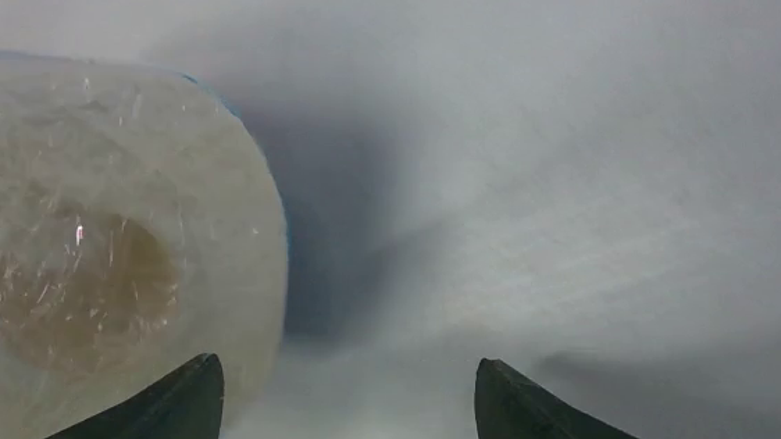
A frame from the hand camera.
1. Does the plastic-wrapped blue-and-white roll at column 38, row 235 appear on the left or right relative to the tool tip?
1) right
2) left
2)
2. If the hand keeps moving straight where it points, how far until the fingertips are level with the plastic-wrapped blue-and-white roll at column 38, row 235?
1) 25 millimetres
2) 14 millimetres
1)
